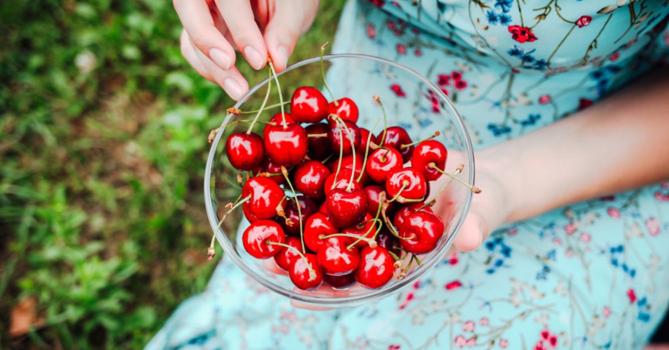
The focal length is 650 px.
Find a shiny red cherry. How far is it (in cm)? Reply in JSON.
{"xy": [286, 144], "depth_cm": 34.1}
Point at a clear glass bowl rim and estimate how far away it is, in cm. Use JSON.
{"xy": [371, 292], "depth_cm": 33.7}
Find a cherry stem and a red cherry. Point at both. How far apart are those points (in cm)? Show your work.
Cherry stem: at (296, 205), depth ≈ 35.8 cm
Red cherry: at (421, 232), depth ≈ 33.3 cm
Offset in the image plane ≈ 6.7 cm
Depth offset = 35.8 - 33.3 = 2.5 cm
Distance = sqrt(offset in the image plane^2 + depth offset^2) = sqrt(6.7^2 + 2.5^2) = 7.2 cm
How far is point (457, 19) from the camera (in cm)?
38.0
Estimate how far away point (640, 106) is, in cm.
41.9
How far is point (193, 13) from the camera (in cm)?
34.2
